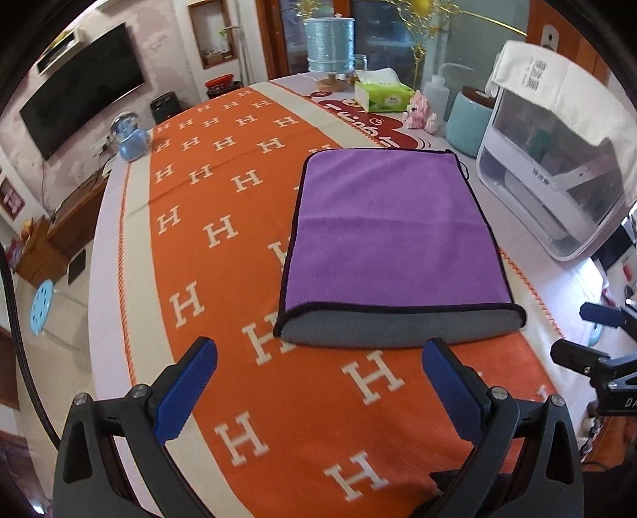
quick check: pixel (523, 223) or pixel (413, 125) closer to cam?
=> pixel (523, 223)
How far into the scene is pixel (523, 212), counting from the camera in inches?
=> 11.9 inches
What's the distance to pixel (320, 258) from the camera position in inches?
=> 11.4 inches
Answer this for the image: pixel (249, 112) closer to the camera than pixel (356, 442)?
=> no
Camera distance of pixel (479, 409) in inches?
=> 2.3 inches
